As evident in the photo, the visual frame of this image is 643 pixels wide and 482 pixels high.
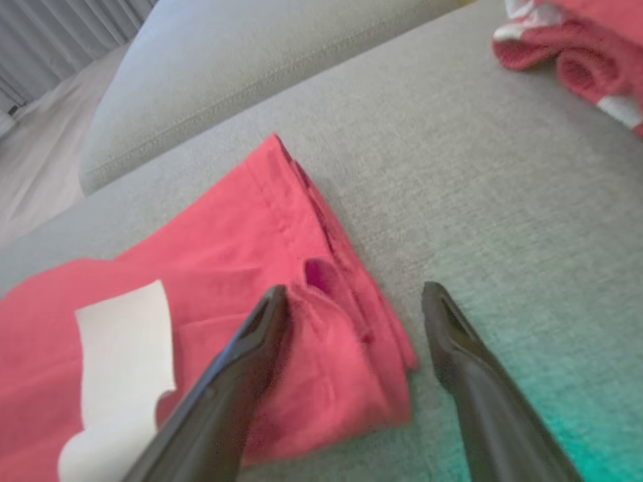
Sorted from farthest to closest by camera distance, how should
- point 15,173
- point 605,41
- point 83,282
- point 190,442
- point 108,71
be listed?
point 108,71
point 15,173
point 83,282
point 605,41
point 190,442

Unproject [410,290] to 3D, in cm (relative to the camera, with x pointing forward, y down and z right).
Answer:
(10.3, 1.6, 2.8)

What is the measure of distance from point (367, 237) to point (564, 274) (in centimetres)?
6.4

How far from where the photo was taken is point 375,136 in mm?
163

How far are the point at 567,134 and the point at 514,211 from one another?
0.146 feet

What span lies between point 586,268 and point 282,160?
0.366 ft

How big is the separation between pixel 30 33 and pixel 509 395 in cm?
400.5

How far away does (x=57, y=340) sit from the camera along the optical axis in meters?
0.127

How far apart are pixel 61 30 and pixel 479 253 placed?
3.881 m

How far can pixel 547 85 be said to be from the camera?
14.2 cm

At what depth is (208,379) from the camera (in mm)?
73

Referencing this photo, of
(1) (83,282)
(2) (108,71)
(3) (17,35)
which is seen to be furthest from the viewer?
(3) (17,35)

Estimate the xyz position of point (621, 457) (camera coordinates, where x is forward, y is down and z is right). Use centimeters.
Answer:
(6.0, 4.7, 6.5)

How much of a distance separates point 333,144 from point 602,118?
11.5 cm

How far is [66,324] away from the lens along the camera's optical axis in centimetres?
12.9

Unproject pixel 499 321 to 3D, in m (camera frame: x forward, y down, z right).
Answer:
(0.087, 0.023, 0.050)

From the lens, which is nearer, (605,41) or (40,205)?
(605,41)

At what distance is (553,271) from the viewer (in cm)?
9.0

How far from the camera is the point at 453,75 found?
0.578 feet

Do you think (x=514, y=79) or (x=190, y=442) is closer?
(x=190, y=442)

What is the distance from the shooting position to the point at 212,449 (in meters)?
0.061

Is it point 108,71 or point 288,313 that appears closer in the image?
point 288,313

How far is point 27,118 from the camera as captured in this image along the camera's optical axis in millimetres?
2659
